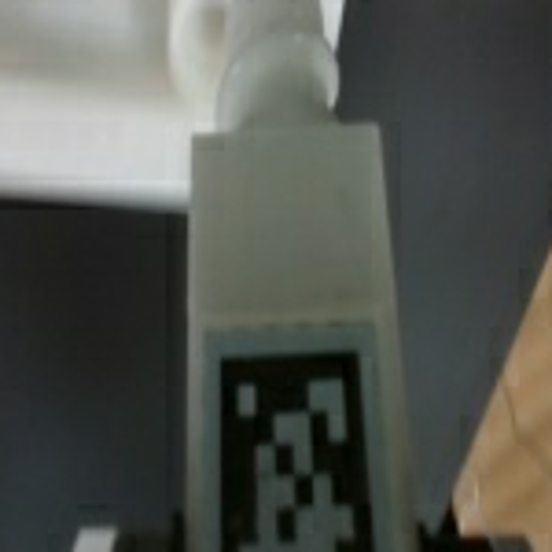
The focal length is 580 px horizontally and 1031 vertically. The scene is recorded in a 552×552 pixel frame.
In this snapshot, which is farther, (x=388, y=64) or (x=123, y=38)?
(x=388, y=64)

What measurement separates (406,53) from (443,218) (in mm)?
65

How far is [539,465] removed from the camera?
1801mm

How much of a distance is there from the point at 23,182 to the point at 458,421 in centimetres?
27.3

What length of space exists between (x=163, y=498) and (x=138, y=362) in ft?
0.246

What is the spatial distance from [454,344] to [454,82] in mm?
107

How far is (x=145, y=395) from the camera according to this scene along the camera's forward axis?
0.328 m

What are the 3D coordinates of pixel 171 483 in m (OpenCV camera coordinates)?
(-0.066, 0.074, 0.365)

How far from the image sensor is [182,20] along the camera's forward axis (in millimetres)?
216

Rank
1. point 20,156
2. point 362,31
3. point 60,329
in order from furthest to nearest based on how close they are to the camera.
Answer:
1. point 60,329
2. point 362,31
3. point 20,156

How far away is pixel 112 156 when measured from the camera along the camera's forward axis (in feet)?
0.746

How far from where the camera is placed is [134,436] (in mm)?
341

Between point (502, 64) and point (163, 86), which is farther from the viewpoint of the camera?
point (502, 64)

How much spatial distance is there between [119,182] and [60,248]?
0.209ft

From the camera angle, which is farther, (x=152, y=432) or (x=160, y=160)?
(x=152, y=432)

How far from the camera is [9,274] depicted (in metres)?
0.280

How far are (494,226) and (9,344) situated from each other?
0.257 m

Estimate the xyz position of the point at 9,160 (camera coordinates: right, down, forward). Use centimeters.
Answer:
(-10.3, -2.5, 22.1)

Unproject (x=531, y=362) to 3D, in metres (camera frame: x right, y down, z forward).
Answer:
(0.693, 0.132, 1.605)

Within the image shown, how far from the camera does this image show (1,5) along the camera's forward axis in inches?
8.85

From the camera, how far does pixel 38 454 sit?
33.6 cm

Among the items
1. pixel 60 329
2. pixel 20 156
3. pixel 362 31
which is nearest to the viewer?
pixel 20 156

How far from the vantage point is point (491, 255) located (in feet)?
1.050
